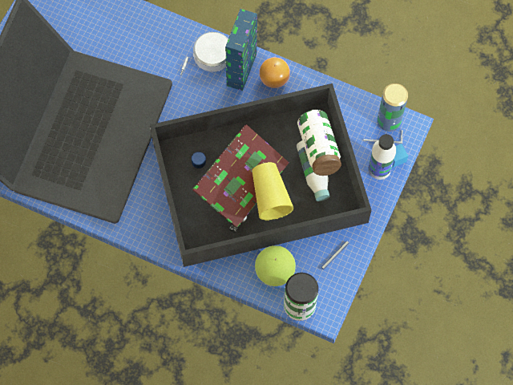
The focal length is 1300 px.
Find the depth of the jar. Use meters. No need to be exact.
Around 2.7m.
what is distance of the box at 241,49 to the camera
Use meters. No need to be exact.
Around 2.7m.
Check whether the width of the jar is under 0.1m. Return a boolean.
True
